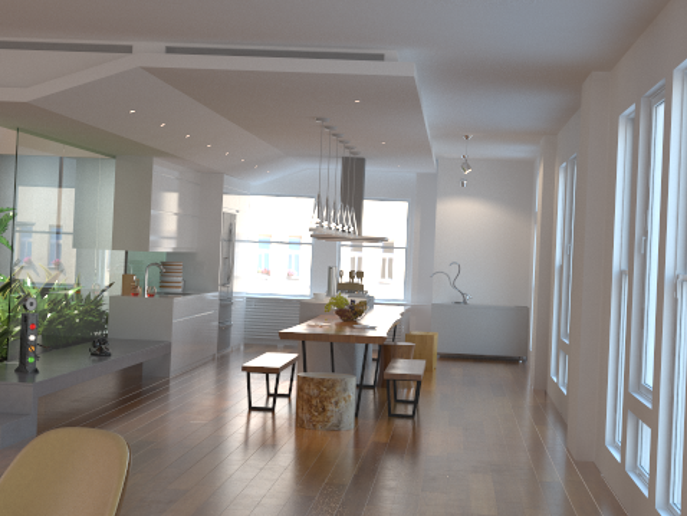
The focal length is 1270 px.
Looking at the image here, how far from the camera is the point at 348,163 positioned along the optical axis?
50.9 ft

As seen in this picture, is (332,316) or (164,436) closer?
(164,436)

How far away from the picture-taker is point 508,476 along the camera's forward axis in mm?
8074

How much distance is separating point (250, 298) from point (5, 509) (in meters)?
14.0

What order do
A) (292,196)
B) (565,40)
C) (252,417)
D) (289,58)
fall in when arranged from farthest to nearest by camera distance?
(292,196), (252,417), (289,58), (565,40)

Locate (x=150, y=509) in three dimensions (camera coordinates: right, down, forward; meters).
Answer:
(-1.00, 1.30, 6.65)

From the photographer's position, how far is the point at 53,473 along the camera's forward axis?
4340 millimetres

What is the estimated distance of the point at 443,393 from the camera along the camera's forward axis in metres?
12.8

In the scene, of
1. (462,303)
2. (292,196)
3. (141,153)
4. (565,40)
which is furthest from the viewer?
(292,196)

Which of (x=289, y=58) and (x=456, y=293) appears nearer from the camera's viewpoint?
(x=289, y=58)

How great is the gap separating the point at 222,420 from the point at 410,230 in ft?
27.4

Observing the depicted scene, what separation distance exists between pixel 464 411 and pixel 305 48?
13.9 feet

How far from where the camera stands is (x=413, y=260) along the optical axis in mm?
18004

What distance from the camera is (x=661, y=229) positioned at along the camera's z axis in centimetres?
629

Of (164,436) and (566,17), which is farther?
(164,436)

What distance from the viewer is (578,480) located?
802cm

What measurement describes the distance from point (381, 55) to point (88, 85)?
6.40ft

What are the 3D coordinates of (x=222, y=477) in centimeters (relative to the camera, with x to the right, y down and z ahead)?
(-72, 131, 763)

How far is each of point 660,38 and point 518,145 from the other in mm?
8370

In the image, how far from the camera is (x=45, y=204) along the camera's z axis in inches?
438

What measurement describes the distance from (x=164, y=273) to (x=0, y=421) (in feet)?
21.4

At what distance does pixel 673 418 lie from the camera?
20.0 ft

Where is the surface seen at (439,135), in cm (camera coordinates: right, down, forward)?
(106, -136, 1414)
